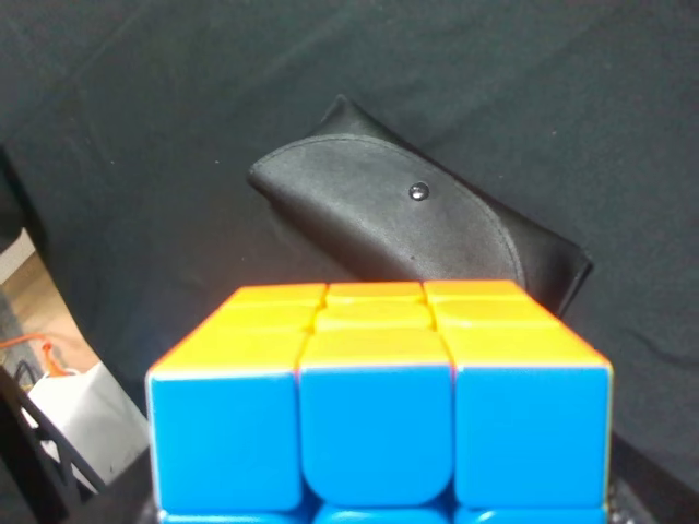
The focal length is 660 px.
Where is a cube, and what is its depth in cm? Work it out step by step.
Pixel: (375, 397)
Edges: (302, 419), (451, 416)
Size in the image = √((451 - 302)² + (419 - 416)²) = 149 px
Actual size ≈ 1.9 cm
Depth = focal length × actual size / size in the image = 660 × 1.9 / 149 = 8.4 cm
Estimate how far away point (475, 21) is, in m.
0.36
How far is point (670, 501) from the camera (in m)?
0.10
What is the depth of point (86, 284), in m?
0.44
